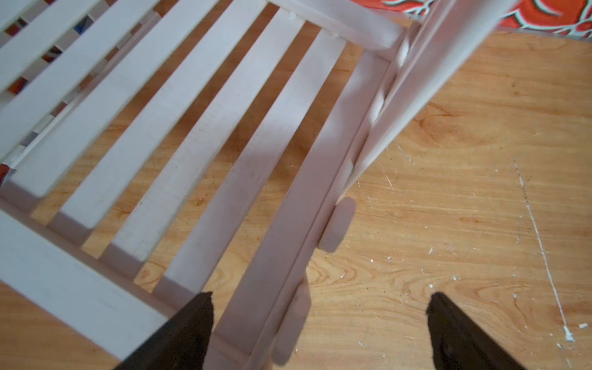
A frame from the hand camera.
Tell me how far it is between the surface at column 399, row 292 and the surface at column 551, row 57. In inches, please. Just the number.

15.0

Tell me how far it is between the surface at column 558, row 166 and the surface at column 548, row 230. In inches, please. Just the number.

3.2

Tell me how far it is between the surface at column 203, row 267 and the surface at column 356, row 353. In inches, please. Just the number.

7.1

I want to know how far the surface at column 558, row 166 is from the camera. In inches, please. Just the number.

10.3

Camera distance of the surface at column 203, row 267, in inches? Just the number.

5.1

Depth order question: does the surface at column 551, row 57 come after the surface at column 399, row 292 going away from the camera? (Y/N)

Y

